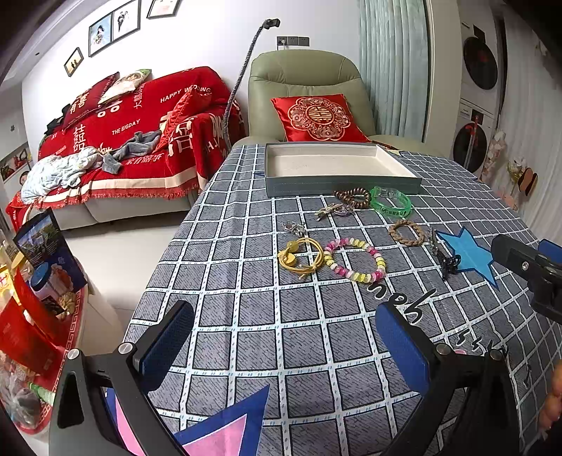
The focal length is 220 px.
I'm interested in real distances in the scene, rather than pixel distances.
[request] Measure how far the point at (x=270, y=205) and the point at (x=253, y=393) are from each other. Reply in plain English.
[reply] Somewhere around 26.0 cm.
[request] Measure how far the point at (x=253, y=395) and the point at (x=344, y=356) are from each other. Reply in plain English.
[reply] Somewhere around 7.8 cm.
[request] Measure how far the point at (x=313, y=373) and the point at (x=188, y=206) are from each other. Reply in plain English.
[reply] Somewhere around 112.7 cm.
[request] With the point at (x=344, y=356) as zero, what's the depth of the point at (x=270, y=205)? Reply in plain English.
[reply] Around 17.7 cm deeper.
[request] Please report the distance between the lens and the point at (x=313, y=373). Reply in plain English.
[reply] Close to 14.4 cm.
